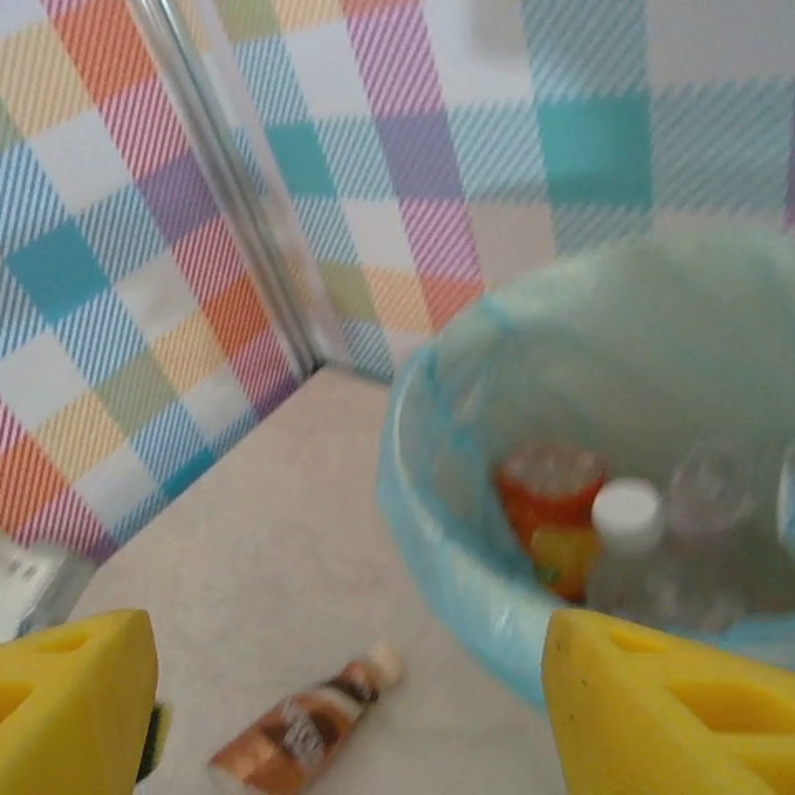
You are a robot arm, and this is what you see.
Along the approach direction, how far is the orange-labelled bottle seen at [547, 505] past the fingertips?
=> 24.1 cm from the fingertips.
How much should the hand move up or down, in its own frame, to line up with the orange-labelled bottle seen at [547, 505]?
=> Go 14.8 cm down.
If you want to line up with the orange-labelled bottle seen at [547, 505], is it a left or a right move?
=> The answer is right.
